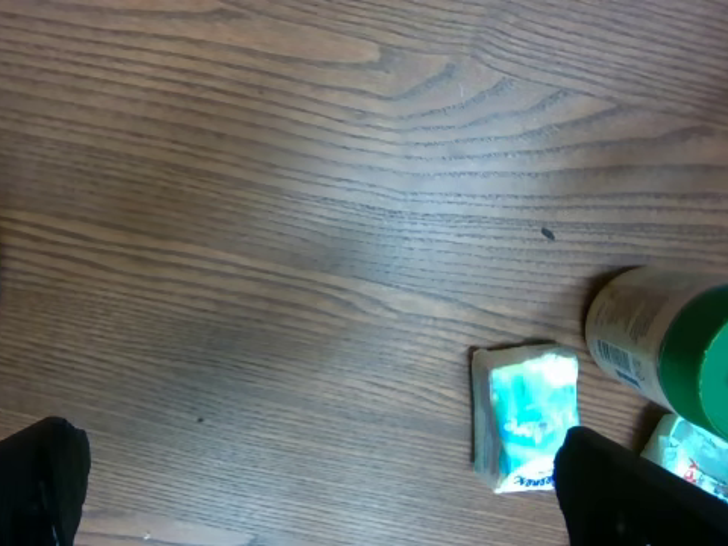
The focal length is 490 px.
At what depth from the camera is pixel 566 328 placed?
289 mm

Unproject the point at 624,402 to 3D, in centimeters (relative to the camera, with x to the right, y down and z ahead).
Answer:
(15.0, 7.5, 29.9)

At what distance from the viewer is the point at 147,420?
0.878ft

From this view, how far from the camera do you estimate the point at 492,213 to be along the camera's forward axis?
0.274 metres

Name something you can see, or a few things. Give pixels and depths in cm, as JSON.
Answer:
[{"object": "sachet", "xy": [527, 417], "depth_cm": 25.9}, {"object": "jar", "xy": [719, 372], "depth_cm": 20.8}]

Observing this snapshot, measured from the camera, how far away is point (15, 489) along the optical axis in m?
0.071

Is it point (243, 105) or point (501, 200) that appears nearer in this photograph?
point (243, 105)

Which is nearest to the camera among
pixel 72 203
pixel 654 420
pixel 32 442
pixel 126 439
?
pixel 32 442

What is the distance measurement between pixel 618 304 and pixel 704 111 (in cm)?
11.8

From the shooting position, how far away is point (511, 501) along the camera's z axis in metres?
0.300

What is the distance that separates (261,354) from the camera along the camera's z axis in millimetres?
270

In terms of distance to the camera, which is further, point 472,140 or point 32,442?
point 472,140

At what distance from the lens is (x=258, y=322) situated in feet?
0.876

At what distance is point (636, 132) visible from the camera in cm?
27.8

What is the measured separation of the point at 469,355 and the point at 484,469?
0.206ft

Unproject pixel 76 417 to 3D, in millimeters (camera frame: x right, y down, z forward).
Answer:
(-162, 82, 263)

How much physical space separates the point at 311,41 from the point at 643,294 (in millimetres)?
207

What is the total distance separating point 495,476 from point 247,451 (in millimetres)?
136
